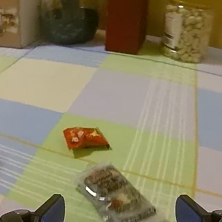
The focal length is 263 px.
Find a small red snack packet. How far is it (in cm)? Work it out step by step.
Pixel: (86, 137)
Edge pixels: (64, 138), (105, 138)
Span in pixels = 105 - 64 = 41 px
Actual span ~ 4.5 cm
Distance = focal length * actual span / span in pixels = 263 * 4.5 / 41 = 28.9 cm
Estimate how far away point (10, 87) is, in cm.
39.5
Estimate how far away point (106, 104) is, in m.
0.367
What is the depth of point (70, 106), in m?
0.358
